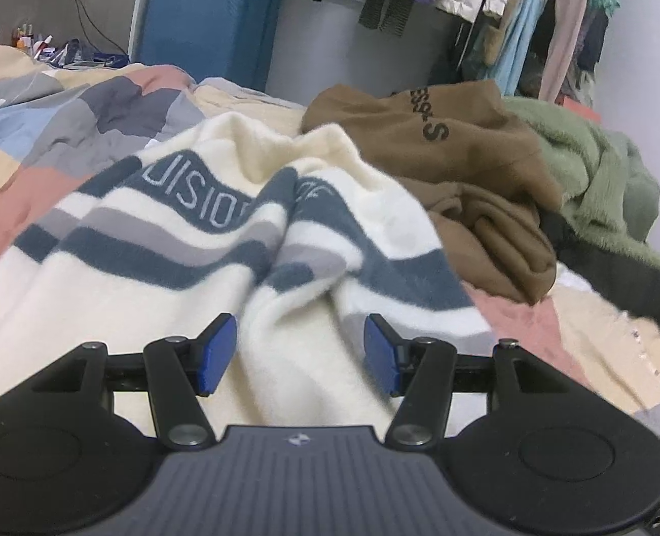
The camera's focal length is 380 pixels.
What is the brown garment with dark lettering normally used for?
It is normally worn to keep the upper body warm.
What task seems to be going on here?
The gripper seems to be about to handle the clothes piled on the bed, perhaps to fold or sort them.
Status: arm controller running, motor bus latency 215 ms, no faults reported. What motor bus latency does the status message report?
The status message reports a motor bus latency of 215 ms.
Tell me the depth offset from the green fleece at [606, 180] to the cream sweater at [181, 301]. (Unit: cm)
about -38.6 cm
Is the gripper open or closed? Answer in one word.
Open
